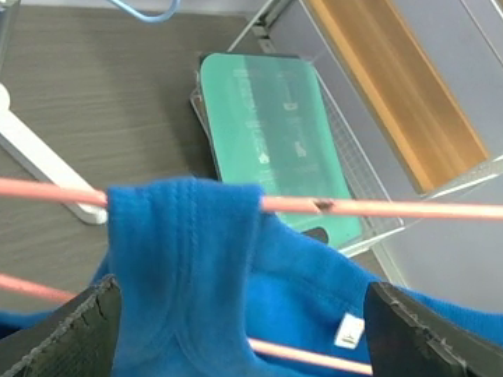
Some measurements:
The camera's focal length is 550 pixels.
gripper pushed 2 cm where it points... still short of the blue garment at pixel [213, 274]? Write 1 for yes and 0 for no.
0
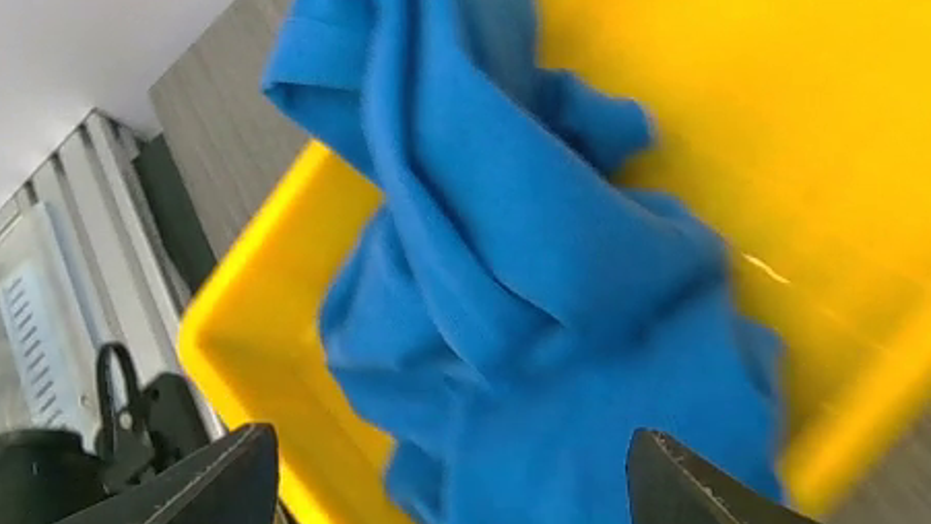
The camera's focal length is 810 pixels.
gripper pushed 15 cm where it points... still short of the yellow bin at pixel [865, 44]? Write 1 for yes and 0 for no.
1
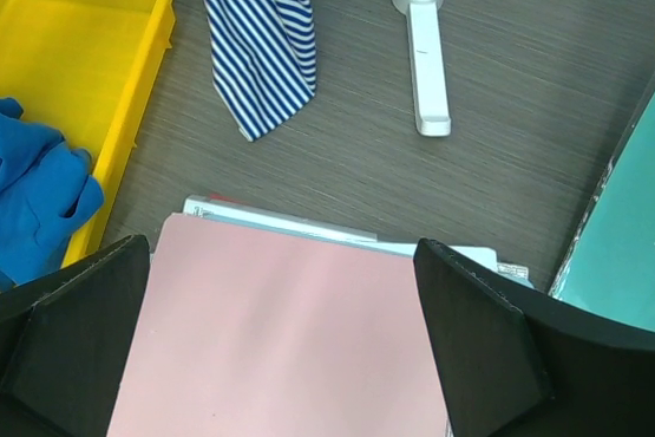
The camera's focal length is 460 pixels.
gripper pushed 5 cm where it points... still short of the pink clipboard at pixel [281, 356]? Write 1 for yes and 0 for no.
1
